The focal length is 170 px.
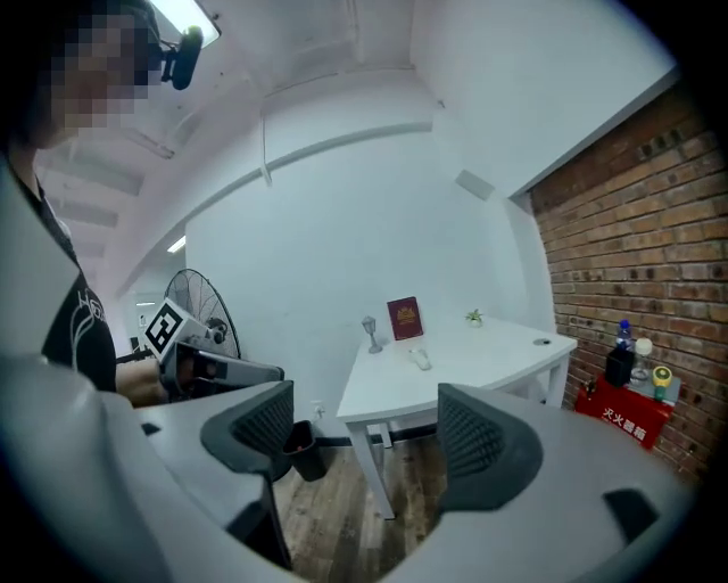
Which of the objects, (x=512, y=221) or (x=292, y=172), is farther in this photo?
(x=292, y=172)

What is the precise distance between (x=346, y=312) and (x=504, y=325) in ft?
2.785

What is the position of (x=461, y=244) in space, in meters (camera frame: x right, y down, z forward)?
(0.583, -0.306, 0.924)

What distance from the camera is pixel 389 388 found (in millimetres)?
480

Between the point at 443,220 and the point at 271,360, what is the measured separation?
1.425 m

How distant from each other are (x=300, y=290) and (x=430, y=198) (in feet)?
3.219

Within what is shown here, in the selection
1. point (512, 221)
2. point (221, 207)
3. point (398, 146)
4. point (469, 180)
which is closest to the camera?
point (512, 221)

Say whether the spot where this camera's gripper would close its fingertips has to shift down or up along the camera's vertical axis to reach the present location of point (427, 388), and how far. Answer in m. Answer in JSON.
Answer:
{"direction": "down", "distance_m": 0.208}

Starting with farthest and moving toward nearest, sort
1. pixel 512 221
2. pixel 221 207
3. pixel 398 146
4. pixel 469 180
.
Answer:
pixel 221 207 > pixel 398 146 > pixel 469 180 > pixel 512 221

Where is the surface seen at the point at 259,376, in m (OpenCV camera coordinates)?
(-0.122, 0.095, 0.173)

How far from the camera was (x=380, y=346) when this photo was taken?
846mm

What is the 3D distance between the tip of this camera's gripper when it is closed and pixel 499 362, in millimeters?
560

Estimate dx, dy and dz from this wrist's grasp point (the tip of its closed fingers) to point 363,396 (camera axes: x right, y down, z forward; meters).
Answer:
(0.006, 0.248, 0.360)

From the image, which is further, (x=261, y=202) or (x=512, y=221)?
(x=261, y=202)

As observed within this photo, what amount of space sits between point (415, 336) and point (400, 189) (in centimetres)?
88.6

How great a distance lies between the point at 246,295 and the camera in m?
1.056

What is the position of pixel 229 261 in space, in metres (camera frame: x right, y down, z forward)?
(-0.991, -0.252, 1.066)

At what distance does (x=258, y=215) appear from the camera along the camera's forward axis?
3.398 ft

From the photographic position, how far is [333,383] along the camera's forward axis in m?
1.010

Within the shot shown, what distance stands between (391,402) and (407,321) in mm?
558

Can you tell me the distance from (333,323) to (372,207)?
737 mm

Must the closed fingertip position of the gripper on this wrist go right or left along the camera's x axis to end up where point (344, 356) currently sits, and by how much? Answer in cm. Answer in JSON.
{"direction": "left", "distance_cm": 11.1}

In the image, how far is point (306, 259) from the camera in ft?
3.316

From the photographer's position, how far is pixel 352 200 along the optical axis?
0.979 metres

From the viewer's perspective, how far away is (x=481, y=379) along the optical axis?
387 millimetres

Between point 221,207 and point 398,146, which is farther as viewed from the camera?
point 221,207

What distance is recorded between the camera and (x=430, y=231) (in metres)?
0.941
